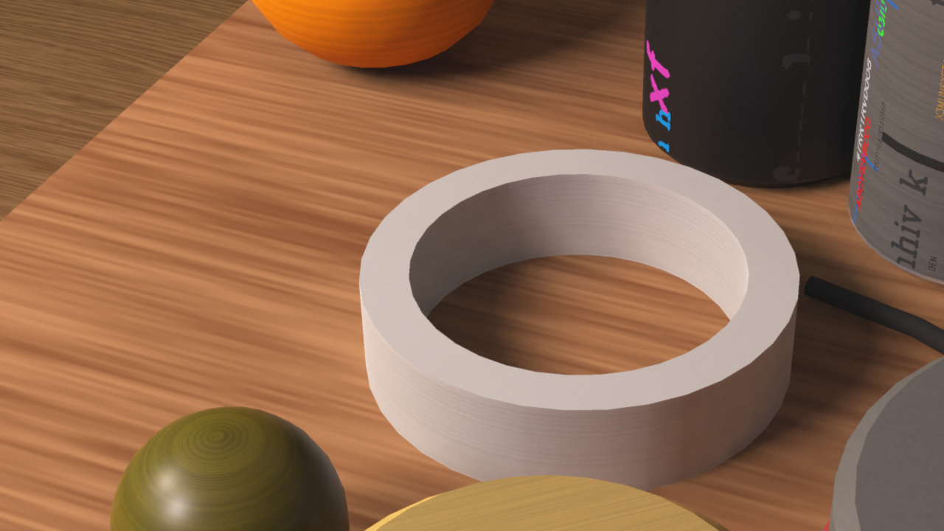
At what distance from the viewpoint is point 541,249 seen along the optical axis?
0.45 m

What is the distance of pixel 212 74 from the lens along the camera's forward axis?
527mm

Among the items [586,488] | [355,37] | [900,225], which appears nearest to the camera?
[586,488]

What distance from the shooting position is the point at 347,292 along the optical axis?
440 mm

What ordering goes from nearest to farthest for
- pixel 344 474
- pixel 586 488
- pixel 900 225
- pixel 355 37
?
pixel 586 488 → pixel 344 474 → pixel 900 225 → pixel 355 37

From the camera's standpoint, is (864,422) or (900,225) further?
(900,225)

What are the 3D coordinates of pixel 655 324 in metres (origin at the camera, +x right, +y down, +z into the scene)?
(0.043, 0.014, 0.426)

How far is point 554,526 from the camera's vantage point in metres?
0.18

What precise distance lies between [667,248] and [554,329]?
0.119 ft

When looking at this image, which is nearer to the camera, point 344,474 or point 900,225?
point 344,474

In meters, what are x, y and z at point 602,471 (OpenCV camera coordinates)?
(0.027, 0.043, 0.375)

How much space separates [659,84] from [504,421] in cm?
13.4

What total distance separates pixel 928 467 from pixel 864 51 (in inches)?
11.05

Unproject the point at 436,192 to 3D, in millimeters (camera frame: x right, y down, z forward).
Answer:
(-9, -18, 431)

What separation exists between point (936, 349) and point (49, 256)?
0.22 meters

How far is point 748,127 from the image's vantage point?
456 millimetres

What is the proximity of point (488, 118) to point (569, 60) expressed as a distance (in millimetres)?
39

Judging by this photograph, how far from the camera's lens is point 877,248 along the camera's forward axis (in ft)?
1.44

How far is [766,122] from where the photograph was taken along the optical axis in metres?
0.45

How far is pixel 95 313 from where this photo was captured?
436 mm

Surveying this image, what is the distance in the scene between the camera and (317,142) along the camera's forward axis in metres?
0.49

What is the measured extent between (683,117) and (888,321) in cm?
8.1
